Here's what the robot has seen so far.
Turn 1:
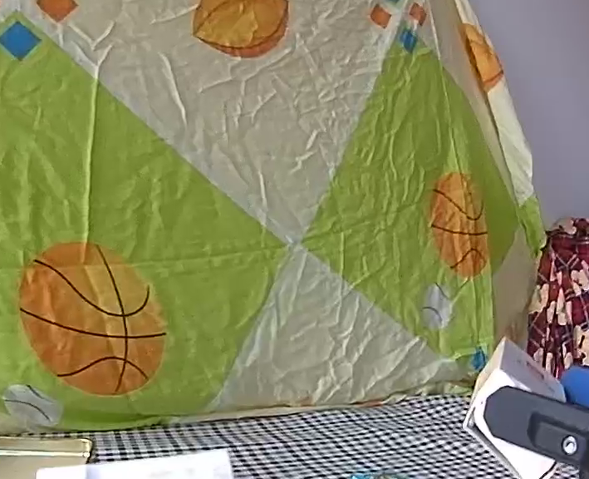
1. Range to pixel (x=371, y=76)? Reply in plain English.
71.0 centimeters from the camera.
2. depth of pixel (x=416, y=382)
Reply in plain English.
Estimated at 69.6 centimeters.
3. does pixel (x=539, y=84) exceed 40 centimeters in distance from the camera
yes
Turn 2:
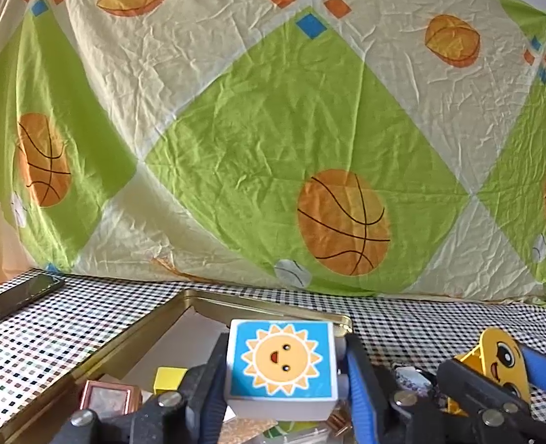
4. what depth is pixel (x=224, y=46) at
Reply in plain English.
Maybe 39.2 centimeters.
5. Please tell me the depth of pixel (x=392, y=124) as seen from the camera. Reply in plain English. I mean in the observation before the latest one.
I'd estimate 71.8 centimeters.
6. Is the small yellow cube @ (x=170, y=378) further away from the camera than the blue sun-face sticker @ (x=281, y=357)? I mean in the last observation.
yes
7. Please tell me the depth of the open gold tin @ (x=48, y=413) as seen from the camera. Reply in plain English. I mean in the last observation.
Estimated at 12.9 centimeters.
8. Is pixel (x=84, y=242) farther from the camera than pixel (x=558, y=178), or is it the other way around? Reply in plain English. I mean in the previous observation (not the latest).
Farther: pixel (x=558, y=178)
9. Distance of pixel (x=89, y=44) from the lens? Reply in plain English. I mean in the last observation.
Its depth is about 36.8 centimeters.
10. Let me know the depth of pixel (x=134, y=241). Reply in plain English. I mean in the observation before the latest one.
Close to 50.8 centimeters.
